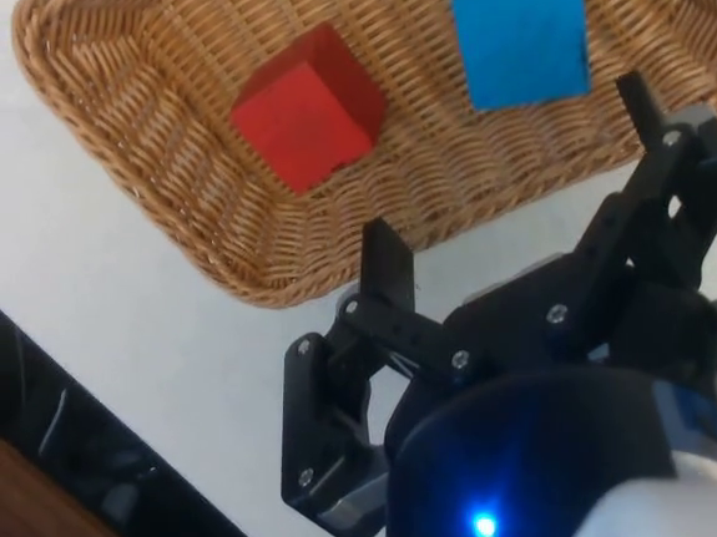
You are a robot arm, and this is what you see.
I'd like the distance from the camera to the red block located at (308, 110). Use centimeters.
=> 33.3
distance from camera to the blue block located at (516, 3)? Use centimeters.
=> 29.2
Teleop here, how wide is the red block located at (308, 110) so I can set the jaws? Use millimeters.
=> 64
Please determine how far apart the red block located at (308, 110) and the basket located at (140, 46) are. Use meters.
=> 0.112
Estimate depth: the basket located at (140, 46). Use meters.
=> 0.383
